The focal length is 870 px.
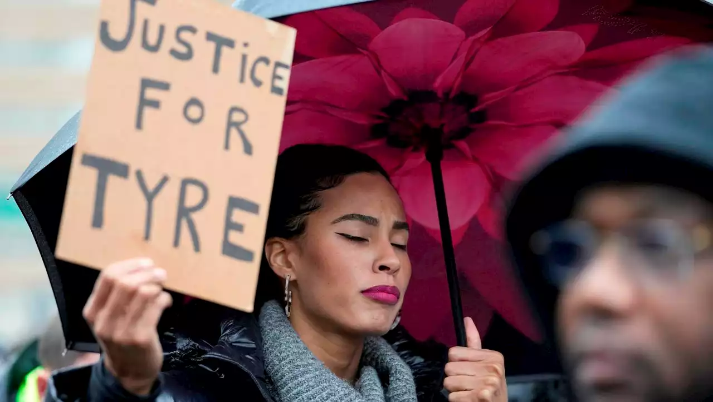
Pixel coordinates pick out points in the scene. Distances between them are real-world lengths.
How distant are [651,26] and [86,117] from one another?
56.7 inches

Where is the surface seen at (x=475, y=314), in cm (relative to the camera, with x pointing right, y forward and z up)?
(44, 321, -42)

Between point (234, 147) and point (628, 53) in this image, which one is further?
point (628, 53)

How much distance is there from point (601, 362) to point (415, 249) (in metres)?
2.17

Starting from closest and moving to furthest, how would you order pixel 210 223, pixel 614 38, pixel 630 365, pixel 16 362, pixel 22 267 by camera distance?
1. pixel 630 365
2. pixel 210 223
3. pixel 614 38
4. pixel 16 362
5. pixel 22 267

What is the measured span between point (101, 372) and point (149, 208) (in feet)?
1.19

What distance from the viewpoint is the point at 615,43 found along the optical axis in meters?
2.45

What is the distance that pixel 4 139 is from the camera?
21922mm

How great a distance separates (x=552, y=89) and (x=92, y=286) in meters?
1.56

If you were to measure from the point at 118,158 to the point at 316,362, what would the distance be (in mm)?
1117

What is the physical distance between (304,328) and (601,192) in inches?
66.2

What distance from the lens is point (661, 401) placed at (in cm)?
99

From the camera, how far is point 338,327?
264 centimetres

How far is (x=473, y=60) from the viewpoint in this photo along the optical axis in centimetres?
254

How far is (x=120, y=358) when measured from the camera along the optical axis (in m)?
1.71

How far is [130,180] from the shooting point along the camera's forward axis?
168cm

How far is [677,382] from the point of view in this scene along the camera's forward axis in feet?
3.22

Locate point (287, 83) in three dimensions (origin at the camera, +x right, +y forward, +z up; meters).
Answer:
(-0.15, 1.85, 0.25)

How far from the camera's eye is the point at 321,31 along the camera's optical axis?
2340 mm

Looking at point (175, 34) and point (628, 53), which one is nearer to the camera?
point (175, 34)

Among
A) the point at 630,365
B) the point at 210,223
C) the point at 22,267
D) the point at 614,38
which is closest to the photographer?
the point at 630,365

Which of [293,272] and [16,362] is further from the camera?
[16,362]

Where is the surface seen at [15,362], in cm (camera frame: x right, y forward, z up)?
(-171, 438, -81)
